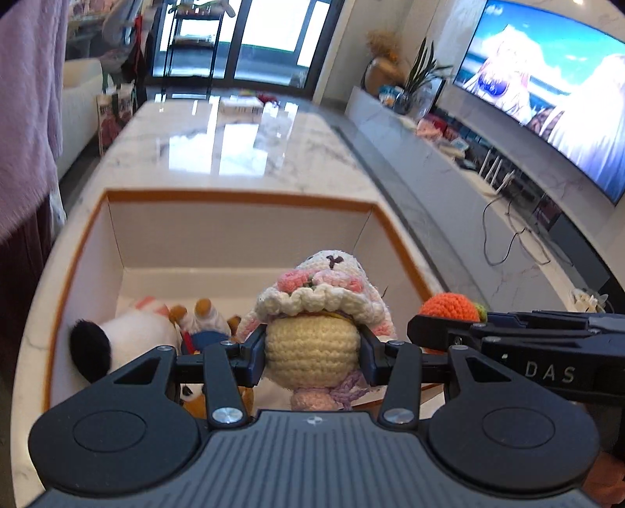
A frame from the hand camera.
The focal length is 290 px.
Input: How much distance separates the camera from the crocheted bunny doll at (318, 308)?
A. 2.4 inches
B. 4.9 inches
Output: B
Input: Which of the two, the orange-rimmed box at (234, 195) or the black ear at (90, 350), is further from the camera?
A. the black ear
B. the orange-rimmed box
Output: B
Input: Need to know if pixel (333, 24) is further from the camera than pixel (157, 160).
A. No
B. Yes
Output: B
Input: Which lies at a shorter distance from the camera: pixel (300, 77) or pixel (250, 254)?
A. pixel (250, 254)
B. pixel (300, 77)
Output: A
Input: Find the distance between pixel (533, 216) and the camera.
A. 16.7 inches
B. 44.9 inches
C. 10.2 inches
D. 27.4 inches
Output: B
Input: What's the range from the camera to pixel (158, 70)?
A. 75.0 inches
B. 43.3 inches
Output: A
